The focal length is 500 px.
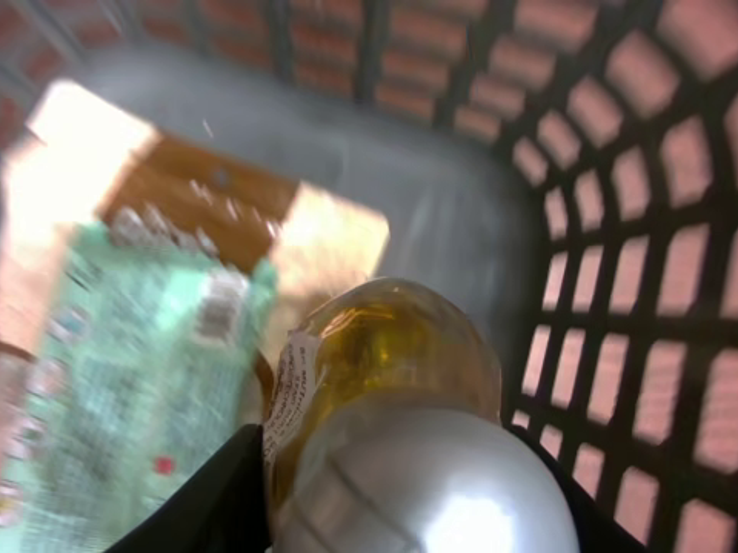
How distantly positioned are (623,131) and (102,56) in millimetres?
211

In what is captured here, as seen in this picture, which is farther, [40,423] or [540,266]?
[540,266]

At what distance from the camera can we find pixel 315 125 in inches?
9.07

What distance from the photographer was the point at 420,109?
0.210 metres

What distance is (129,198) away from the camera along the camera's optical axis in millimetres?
208

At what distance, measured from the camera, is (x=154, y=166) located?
21.7cm

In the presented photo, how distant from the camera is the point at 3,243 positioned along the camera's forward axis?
0.645 feet

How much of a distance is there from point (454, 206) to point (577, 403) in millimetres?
102

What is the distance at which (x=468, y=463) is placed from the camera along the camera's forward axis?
0.209 ft

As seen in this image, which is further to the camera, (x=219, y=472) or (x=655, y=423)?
(x=655, y=423)

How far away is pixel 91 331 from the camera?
173 mm

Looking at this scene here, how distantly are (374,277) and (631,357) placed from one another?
0.112m

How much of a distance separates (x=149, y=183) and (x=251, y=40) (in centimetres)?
7.3

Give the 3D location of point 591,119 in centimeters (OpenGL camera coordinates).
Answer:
(7.5, 5.3, -16.9)

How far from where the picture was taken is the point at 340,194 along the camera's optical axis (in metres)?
0.231

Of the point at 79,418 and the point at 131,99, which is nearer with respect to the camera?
the point at 79,418

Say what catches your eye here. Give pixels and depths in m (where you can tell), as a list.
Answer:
- rounded silver cap (414, 492)
- grey mesh basket (675, 231)
- green-printed packet (139, 369): 0.176 m
- brown-and-tan box (185, 185): 0.217 m

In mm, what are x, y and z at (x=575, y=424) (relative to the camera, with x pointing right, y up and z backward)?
(71, -51, -171)
